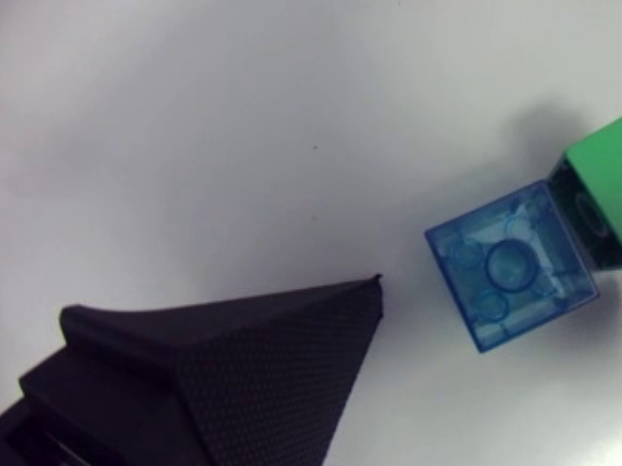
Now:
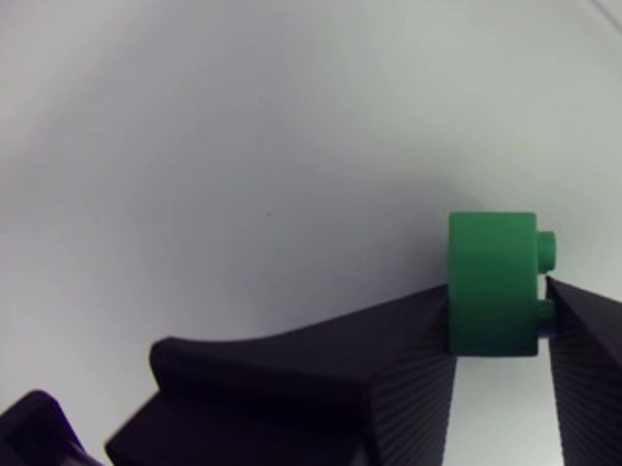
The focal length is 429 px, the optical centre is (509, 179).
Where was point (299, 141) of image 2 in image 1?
[355, 74]
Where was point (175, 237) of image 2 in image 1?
[221, 169]
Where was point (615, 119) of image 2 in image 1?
out of view
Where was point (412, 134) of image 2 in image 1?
[469, 68]
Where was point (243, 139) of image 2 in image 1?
[297, 73]
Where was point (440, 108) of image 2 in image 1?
[498, 45]
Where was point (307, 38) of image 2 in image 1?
out of view
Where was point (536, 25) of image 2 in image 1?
out of view
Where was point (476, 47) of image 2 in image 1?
out of view
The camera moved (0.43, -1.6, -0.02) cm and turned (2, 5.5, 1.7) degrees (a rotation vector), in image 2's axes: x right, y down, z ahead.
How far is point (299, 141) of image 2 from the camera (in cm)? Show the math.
Match in image 1: (355, 74)
Lens distortion: too large to triangulate
Depth by eye: about 12.6 cm
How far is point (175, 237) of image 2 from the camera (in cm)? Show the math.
Match in image 1: (221, 169)
Lens distortion: too large to triangulate
Depth by eye: about 11.0 cm
